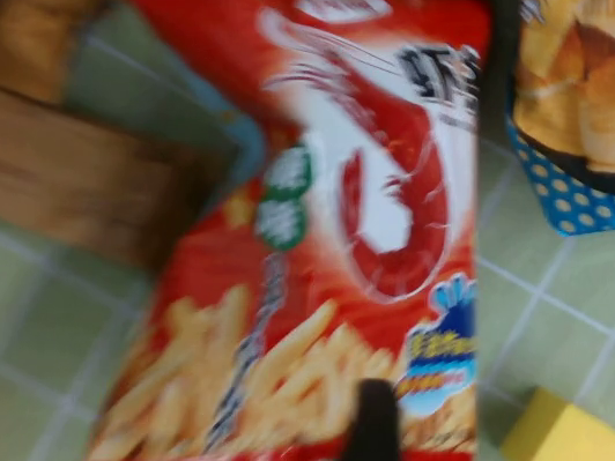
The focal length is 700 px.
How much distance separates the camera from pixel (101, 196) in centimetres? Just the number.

28.4

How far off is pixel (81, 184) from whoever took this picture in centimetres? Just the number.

28.4

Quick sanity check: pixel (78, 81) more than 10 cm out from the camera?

yes

